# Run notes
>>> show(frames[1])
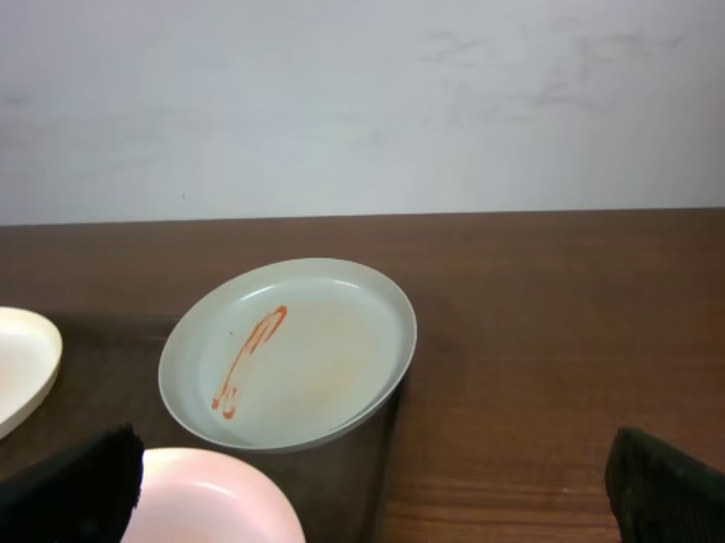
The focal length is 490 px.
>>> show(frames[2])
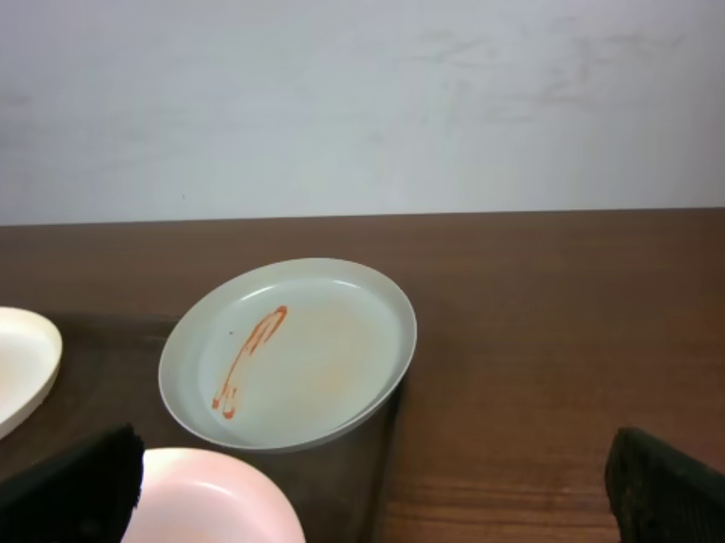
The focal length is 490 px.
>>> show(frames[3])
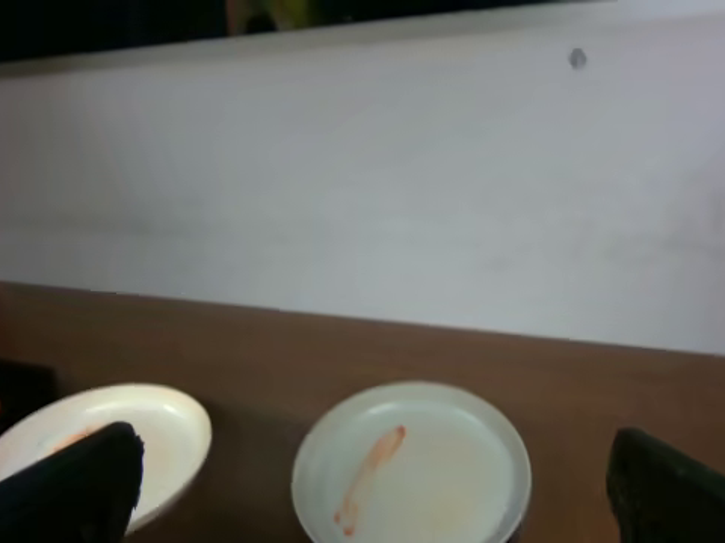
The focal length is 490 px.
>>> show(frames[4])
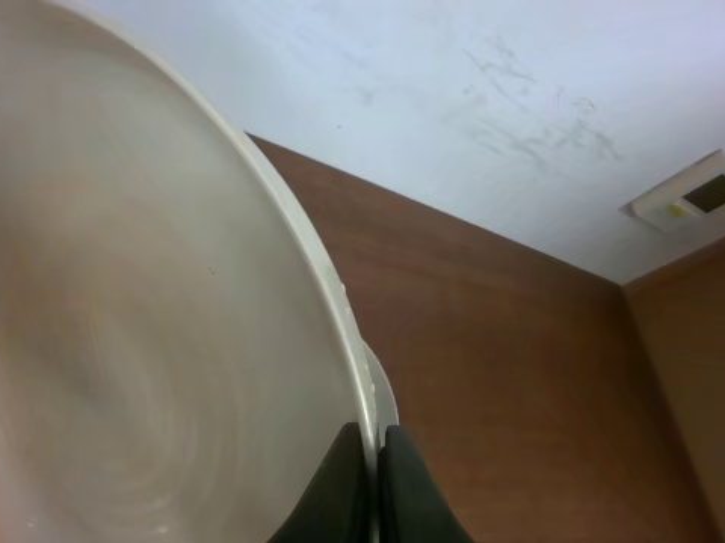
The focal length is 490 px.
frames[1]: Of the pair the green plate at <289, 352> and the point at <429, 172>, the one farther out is the point at <429, 172>.
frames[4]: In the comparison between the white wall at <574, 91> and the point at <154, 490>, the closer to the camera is the point at <154, 490>.
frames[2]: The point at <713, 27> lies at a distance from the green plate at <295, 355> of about 0.51 m.
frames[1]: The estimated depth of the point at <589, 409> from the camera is 0.31 m.
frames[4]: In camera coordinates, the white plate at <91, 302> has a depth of 0.12 m.
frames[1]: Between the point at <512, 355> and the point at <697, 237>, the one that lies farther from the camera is the point at <697, 237>.
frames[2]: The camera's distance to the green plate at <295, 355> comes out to 0.38 m.
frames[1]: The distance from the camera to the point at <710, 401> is 0.31 m.
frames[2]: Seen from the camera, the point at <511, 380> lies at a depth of 0.34 m.
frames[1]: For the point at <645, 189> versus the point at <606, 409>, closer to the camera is the point at <606, 409>.
